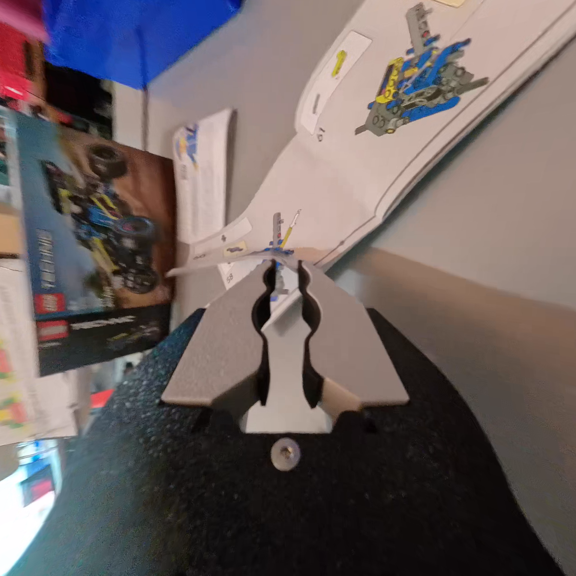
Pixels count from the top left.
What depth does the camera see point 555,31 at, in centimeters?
around 9.5 cm
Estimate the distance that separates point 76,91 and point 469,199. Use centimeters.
around 192.2 cm
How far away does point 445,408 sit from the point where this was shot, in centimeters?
around 6.3 cm
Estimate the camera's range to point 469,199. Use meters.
around 0.117 m
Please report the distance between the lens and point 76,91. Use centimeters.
around 126.1 cm
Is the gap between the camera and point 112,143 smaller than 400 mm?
yep
